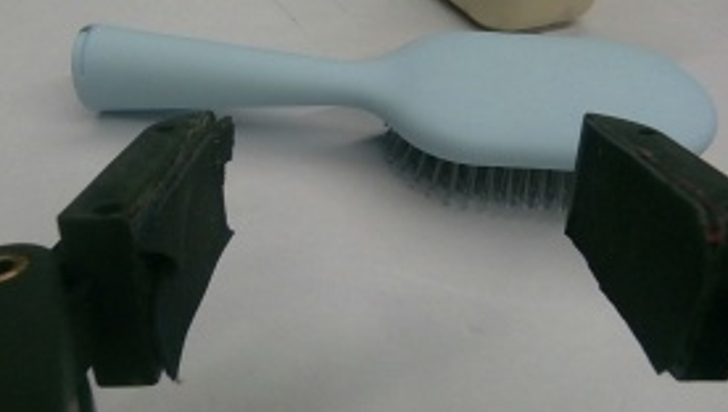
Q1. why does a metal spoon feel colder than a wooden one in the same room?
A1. Metal conducts heat away from your hand faster than wood does, even though both are at the same temperature.

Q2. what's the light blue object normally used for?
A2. Brushing hair

Q3. Is the spot at pixel (67, 133) further away from the camera than the spot at pixel (634, 9)? Reply YES or NO.
A3. NO

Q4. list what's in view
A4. A light blue hairbrush, two black gripper jaws and part of a beige object at the top edge, on a white surface.

Q5. What's the distance to the spot at pixel (539, 106) from the camera position?
A5. approximately 18.9cm

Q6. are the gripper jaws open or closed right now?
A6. Open

Q7. Which one's further back, the hairbrush near (404, 93) or the spot at pixel (681, 241)?
A7. the hairbrush near (404, 93)

Q8. Camera-to-spot at pixel (549, 43) range?
A8. approximately 21.4cm

